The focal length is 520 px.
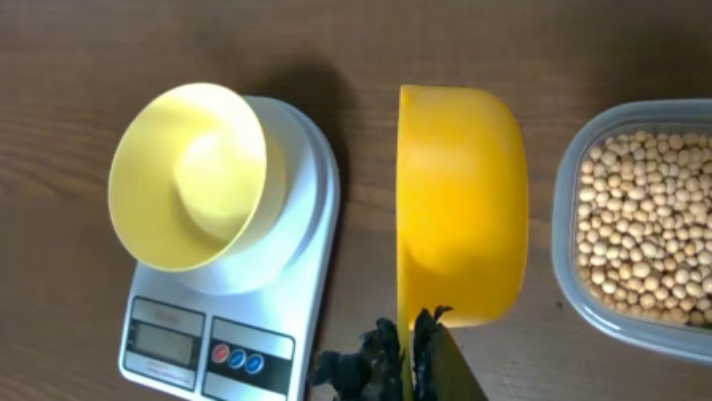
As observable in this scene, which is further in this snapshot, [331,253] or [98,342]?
[98,342]

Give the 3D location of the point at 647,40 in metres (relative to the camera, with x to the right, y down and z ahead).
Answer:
(0.188, -0.103, 0.316)

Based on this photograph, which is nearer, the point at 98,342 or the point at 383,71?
the point at 383,71

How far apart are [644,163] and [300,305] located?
0.22 metres

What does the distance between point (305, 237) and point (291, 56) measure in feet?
0.52

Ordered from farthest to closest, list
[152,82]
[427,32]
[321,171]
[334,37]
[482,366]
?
1. [152,82]
2. [334,37]
3. [427,32]
4. [321,171]
5. [482,366]

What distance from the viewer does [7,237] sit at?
497mm

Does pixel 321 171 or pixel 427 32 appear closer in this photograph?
pixel 321 171

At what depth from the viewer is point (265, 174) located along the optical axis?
0.30m

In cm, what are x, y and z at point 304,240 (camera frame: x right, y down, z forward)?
(-3.3, 2.6, 34.7)

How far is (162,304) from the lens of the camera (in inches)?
15.42

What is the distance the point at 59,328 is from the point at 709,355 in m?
0.47

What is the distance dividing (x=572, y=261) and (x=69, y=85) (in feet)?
1.57

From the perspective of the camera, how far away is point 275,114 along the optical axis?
1.185 feet

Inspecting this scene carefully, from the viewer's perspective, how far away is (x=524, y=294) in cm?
31.7

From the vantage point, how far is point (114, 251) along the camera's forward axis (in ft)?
1.46

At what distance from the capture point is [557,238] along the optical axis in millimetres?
249

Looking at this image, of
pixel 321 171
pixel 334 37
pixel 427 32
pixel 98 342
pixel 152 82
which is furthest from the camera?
pixel 152 82

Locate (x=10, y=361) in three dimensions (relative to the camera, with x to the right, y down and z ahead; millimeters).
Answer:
(-294, 137, 466)

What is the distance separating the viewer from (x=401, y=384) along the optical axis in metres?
0.08

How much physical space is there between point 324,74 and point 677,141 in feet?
0.82

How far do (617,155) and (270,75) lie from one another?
0.27 metres

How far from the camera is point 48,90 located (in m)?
0.52
